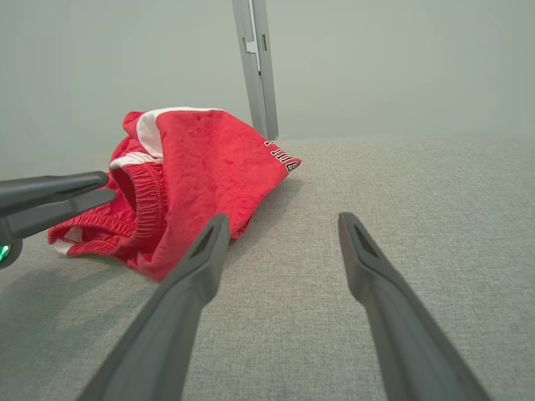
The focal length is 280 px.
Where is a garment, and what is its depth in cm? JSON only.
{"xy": [198, 169], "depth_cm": 23.3}
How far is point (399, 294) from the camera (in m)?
0.072
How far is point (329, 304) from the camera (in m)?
0.203
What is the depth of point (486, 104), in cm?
68.2
